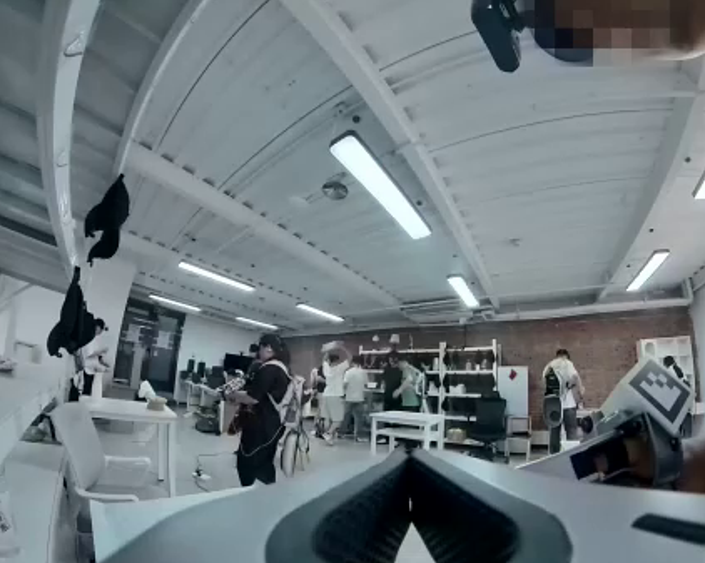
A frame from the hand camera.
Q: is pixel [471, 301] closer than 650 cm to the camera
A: Yes
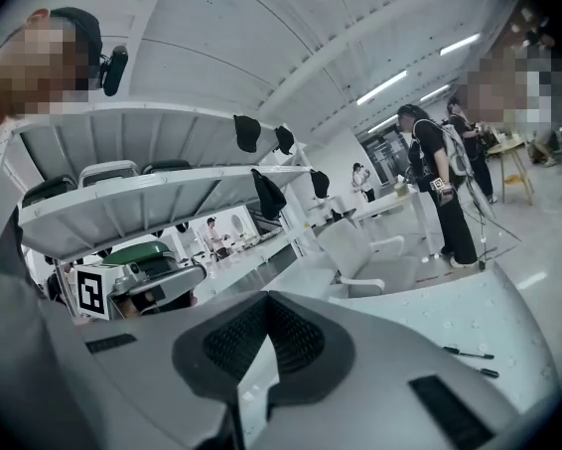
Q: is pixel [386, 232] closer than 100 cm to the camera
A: No
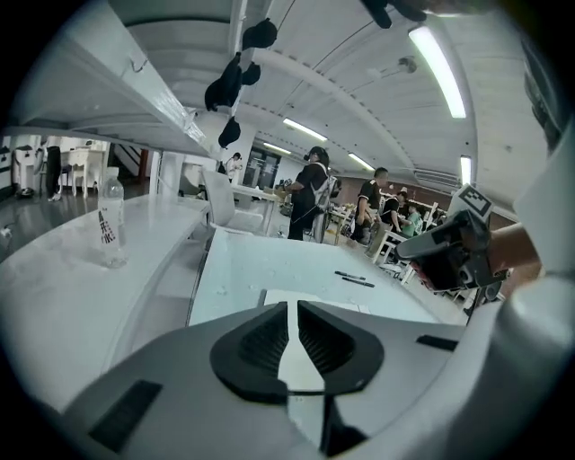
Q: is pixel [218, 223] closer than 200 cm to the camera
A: Yes
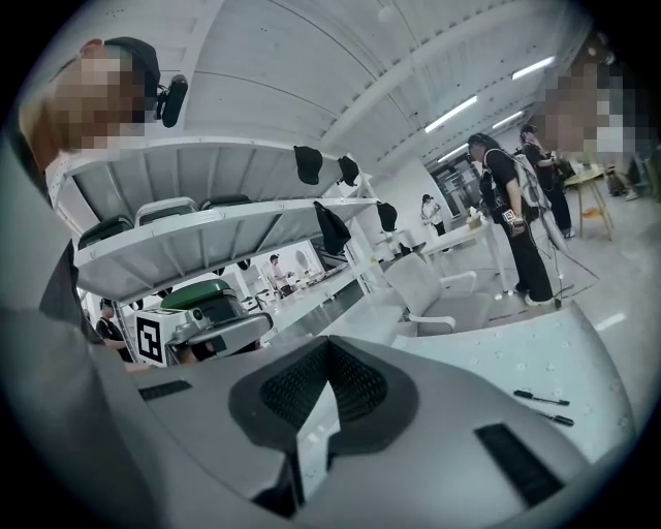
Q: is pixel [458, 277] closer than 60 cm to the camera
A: No
